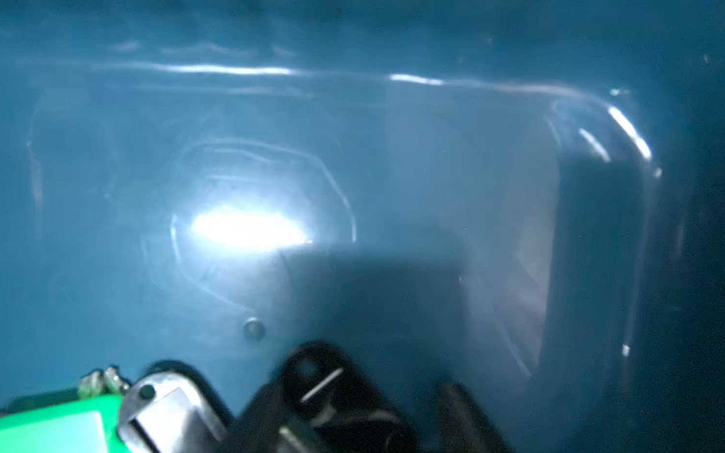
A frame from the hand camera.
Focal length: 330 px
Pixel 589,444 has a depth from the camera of 10.1 cm.
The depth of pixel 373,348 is 10.3 cm.
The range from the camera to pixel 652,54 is 7.5 cm.
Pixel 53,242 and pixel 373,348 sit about 10.3 cm from each other.
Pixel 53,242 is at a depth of 10.0 cm.
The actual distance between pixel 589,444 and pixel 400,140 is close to 10.4 cm.
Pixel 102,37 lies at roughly 8.7 cm from the camera.
